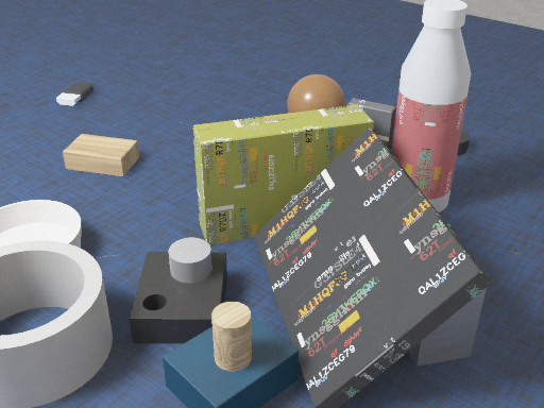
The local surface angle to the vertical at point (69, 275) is 0 degrees.
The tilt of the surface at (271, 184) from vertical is 0 degrees.
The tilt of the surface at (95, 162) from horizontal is 89 degrees.
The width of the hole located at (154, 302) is 0.015 m.
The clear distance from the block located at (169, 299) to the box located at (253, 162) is 0.034 m.
